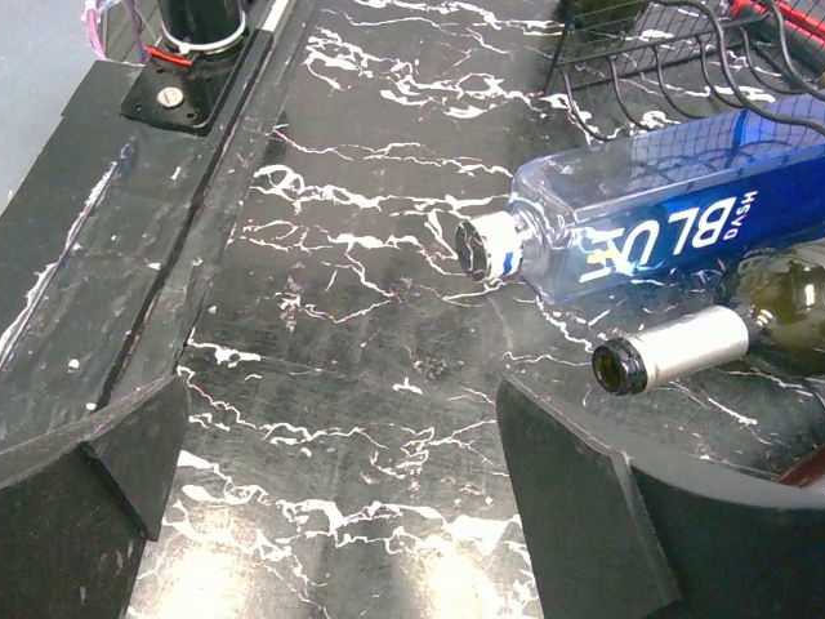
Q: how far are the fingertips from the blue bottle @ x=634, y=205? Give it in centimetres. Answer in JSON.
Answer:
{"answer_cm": 20.2}
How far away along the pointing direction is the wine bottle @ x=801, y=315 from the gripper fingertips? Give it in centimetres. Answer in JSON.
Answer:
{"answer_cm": 9.0}
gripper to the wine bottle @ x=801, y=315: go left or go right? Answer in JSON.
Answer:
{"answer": "right"}
